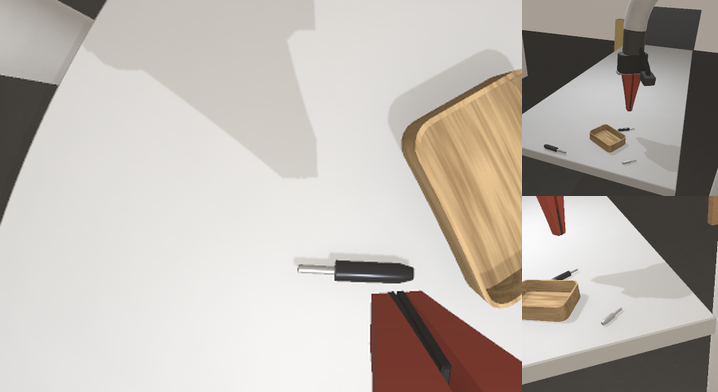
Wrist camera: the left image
Question: What is the depth value of the plug seen at (362,271)? Report lengths in millimeters. Return JSON.
Answer: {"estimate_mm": 189}

Question: Does the tray seen at (503,185) sit beyond the 100 millimetres mark from the camera? Return JSON.
Answer: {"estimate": true}

Question: Compute the depth of the point at (409,244) in camera coordinates. Report lengths in millimeters. Return JSON.
Answer: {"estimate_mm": 195}

Question: Compute the depth of the point at (418,202) in camera coordinates. Report lengths in millimeters. Return JSON.
Answer: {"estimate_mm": 192}

